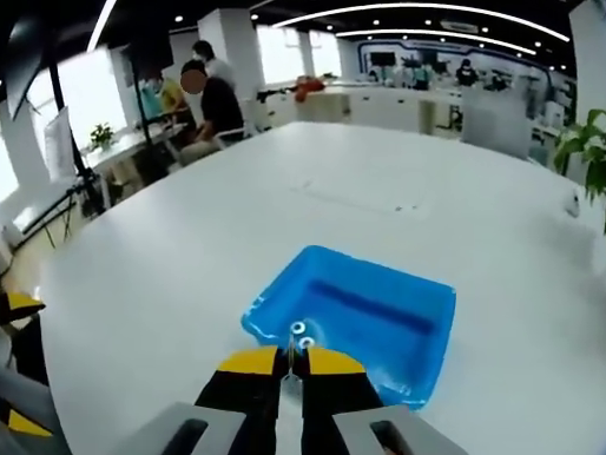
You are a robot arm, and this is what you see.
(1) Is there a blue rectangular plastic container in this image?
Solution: yes
